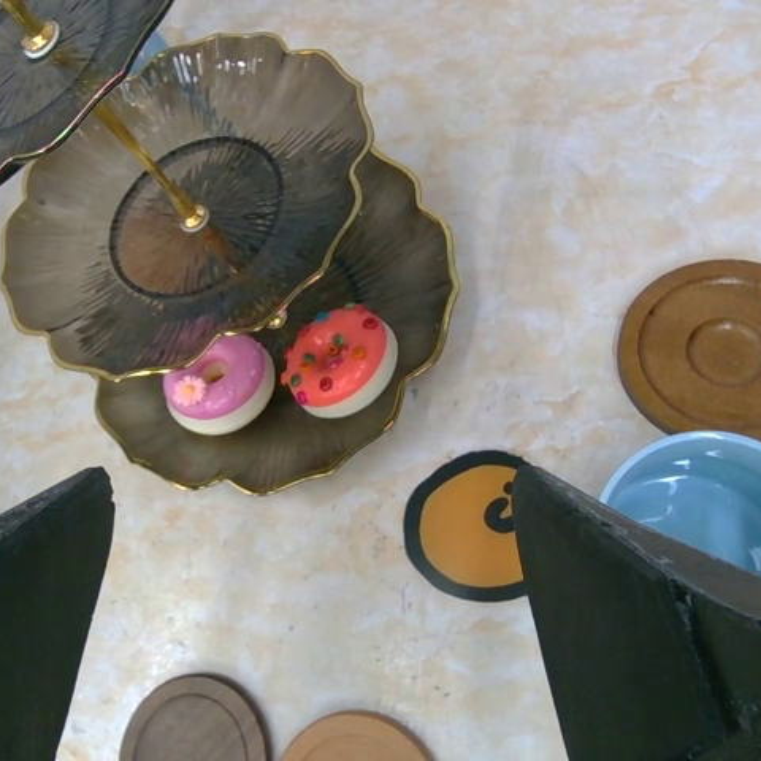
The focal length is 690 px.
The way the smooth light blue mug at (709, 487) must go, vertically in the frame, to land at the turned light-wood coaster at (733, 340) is up.
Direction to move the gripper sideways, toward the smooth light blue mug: right.
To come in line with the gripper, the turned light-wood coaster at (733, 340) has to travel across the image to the left.
